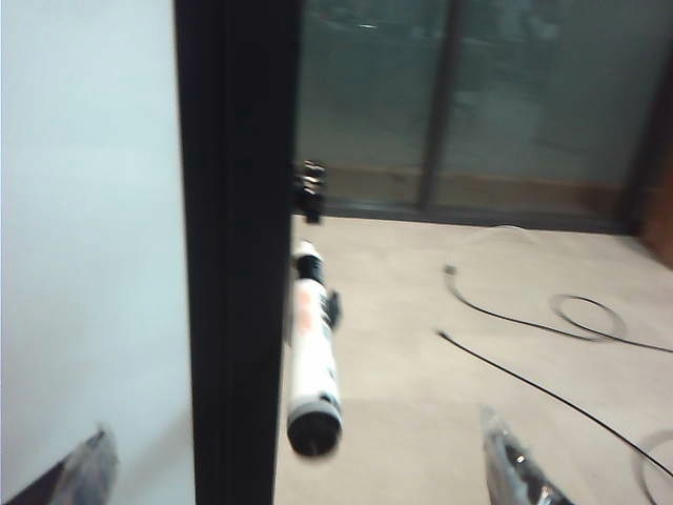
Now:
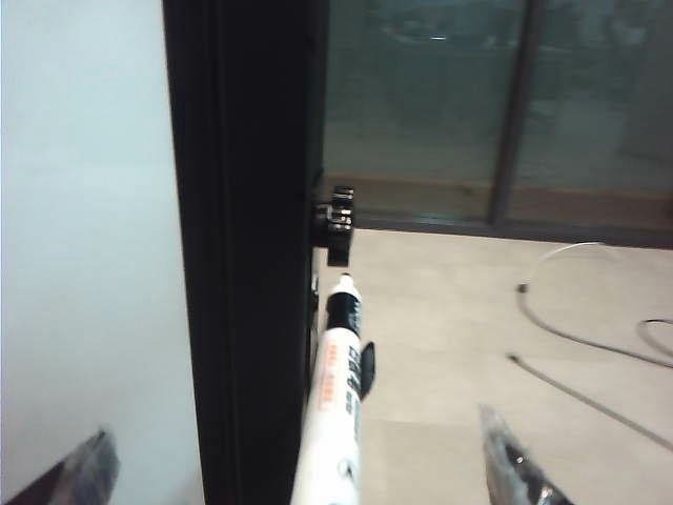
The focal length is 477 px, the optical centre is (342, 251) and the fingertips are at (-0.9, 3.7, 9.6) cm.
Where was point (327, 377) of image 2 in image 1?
[304, 313]
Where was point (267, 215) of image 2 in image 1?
[259, 180]
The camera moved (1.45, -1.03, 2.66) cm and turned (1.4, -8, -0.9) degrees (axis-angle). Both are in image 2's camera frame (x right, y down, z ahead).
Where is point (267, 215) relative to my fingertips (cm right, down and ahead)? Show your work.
Match in image 1: (259, 180)
Lens distortion: small
With the camera's turn undone = (259, 180) rotated by (-1.4, 8, 0.9) degrees = (328, 192)
Shift in x = 328 - 267 = 61 px
Pixels from centre = 328 - 342 = -14 px
Depth = (focal length · move right - pixels from centre · move ahead) / shift = (477 · 1.45 - (-14) · 2.66) / 61 = (691.65 - (-37.24)) / 61 = 728.89 / 61 = 11.9 cm
Right of the camera = (x - centre x) · depth / focal length = (267 - 342) · 11.9 / 477 = -1.9 cm
Down from the camera = (y - centre y) · depth / focal length = (215 - 251) · 11.9 / 477 = -0.9 cm
Offset = (right, down, depth) - fingertips = (-1.9, -0.9, 11.9) - (-0.9, 3.7, 9.6) = (-1.0, -4.6, 2.3) cm
Between the fingers? no
